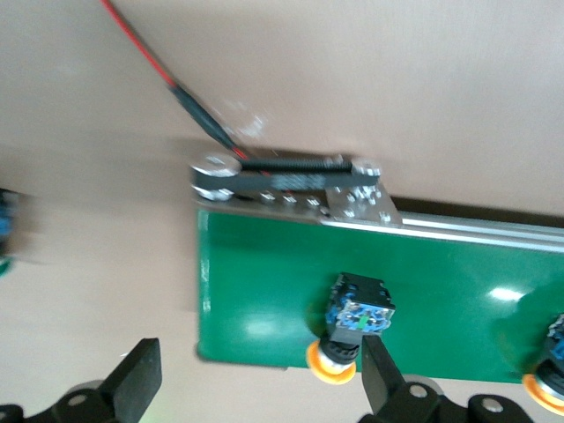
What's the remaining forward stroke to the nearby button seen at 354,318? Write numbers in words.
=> Sixty-nine millimetres.
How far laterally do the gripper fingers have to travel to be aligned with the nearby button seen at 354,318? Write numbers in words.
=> Right: fifty-eight millimetres.
